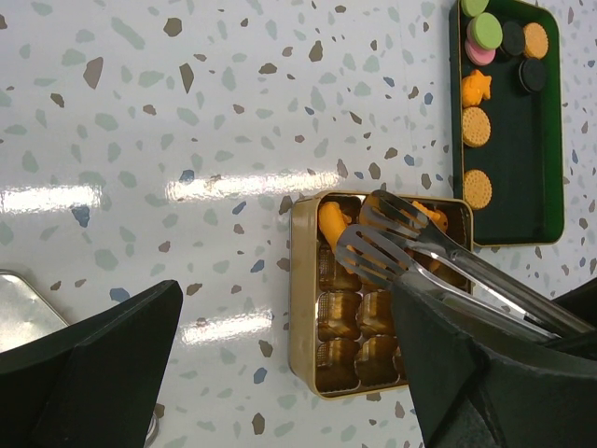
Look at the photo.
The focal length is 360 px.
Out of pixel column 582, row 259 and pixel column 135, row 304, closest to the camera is pixel column 135, row 304.
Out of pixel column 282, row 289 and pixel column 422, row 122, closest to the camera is pixel column 282, row 289.
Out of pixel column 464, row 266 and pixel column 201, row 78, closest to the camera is pixel column 464, row 266.
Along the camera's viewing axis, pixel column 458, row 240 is 15 inches out.
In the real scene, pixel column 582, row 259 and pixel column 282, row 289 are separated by 19 inches, point to point.
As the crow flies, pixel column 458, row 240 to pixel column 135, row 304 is 14 inches.
